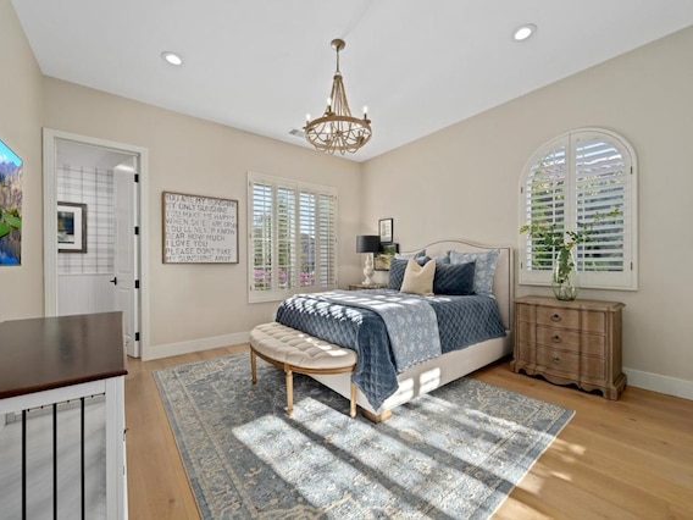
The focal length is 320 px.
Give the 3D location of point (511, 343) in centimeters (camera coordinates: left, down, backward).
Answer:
(-177, 89, -337)

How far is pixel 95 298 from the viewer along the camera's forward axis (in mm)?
4869

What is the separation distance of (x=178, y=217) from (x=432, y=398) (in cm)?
331

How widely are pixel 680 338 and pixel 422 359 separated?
2.02 meters

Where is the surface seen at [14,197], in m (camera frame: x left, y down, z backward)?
(2.07, -0.39, -2.02)

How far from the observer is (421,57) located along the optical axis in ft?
8.96

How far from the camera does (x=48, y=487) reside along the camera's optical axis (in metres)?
1.28

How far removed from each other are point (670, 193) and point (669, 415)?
1.67 m

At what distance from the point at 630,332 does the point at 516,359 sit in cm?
92

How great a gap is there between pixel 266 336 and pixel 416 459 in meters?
1.47

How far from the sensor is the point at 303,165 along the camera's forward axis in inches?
189

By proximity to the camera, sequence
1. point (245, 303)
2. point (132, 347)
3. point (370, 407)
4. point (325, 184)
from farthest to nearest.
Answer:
point (325, 184), point (245, 303), point (132, 347), point (370, 407)

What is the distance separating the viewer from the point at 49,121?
305cm

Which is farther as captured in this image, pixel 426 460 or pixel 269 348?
pixel 269 348

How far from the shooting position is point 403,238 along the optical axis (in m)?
4.78

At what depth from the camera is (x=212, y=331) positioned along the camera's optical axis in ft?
13.1

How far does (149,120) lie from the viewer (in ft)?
11.7

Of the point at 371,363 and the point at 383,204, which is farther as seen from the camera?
the point at 383,204

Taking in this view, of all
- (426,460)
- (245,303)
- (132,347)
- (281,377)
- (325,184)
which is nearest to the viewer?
(426,460)

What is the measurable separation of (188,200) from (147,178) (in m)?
0.46

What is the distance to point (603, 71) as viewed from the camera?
2.80 meters

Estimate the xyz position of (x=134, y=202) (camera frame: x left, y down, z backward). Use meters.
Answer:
(2.34, -0.64, -3.56)

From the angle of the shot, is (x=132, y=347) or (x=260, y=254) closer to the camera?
(x=132, y=347)
